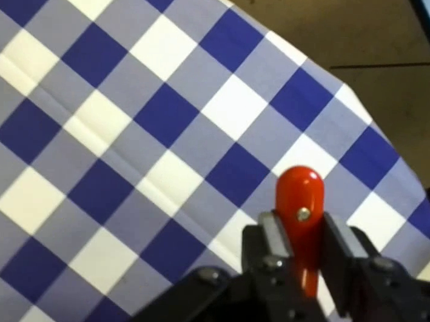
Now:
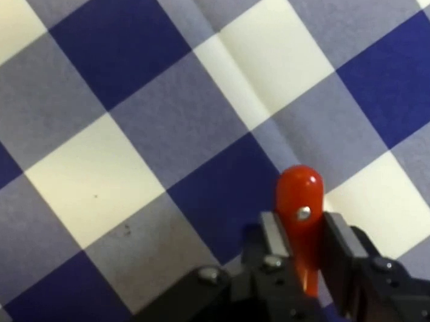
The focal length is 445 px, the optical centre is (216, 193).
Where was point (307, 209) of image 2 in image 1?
moved
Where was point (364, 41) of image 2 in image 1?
[216, 168]
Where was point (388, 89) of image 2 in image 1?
[234, 187]
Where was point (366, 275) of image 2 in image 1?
on the gripper
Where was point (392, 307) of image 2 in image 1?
on the gripper
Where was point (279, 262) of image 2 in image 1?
on the gripper
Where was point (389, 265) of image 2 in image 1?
on the gripper
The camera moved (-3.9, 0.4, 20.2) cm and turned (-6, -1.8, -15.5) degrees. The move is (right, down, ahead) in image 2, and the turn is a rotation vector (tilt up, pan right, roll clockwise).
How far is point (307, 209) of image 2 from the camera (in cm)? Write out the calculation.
In image 1: it moved, so can't triangulate
Depth by eye ≈ 16.0 cm
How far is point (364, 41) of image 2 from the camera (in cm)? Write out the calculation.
In image 1: (216, 168)
Lens distortion: small
With the camera's turn undone = (216, 168) rotated by (6, 1.8, 15.5) degrees = (243, 124)
Parallax in x = 243 − 364 = -121 px
Pixels from centre = 243 − 216 = 27 px
Depth = (focal length × move right − pixels from centre × move ahead) ÷ parallax = (445 × (-3.9) − 27 × 20.2) ÷ (-121) = (-1735.5 − 545.4) ÷ (-121) = -2280.9 ÷ (-121) = 18.9 cm
